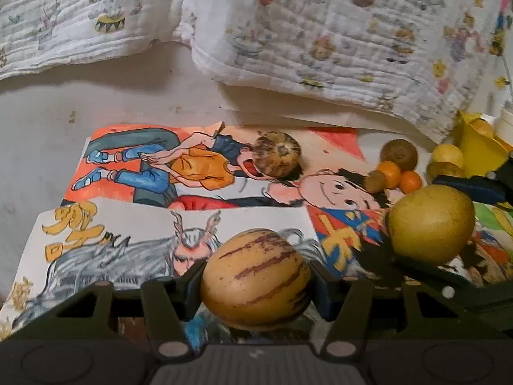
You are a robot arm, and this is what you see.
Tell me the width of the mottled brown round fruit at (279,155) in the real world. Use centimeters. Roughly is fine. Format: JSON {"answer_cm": 5}
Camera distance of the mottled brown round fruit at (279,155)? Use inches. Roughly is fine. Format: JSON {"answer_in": 12}
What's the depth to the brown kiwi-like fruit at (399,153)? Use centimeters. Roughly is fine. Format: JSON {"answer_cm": 34}
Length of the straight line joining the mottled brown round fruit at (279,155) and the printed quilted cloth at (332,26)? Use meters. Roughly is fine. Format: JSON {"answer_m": 0.17}
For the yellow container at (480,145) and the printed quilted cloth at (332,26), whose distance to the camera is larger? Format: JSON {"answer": "yellow container"}
